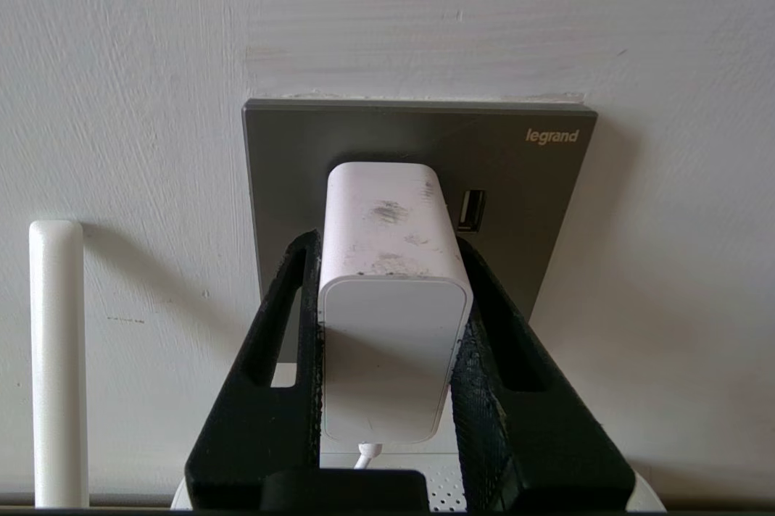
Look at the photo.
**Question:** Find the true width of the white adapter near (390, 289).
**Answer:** About 31 mm.

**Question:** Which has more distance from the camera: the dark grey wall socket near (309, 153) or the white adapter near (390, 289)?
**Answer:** The dark grey wall socket.

